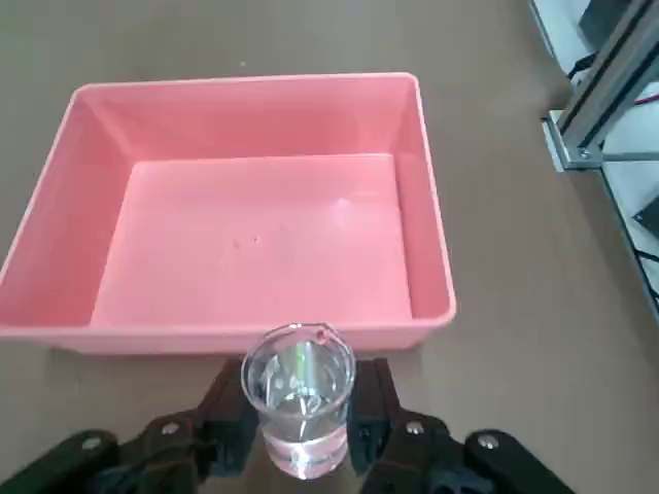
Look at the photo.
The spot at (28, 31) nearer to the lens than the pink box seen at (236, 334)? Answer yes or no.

No

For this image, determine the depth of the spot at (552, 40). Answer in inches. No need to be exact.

21 inches

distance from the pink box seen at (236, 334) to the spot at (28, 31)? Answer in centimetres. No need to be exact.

61 centimetres

